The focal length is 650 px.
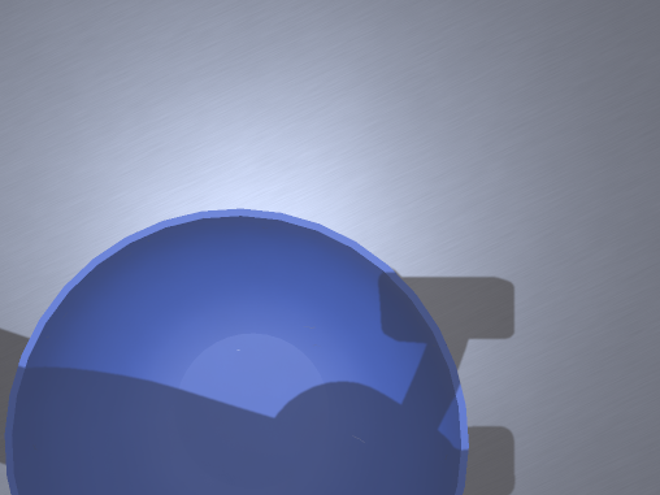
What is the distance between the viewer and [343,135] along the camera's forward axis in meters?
0.327

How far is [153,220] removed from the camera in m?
0.325

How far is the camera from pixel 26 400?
10.47 inches

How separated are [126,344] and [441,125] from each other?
0.616 feet

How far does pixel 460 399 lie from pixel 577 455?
101mm

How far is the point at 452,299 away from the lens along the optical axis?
324 mm

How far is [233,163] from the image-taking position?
1.071ft

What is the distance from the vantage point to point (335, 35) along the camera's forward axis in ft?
1.081

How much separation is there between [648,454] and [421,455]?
12.2cm

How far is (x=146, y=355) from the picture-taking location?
12.25 inches

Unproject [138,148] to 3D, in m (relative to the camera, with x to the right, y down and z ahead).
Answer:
(-0.097, -0.050, 0.327)

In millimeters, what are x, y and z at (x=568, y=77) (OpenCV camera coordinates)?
(120, -86, 329)

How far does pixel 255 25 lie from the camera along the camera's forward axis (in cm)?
33.0
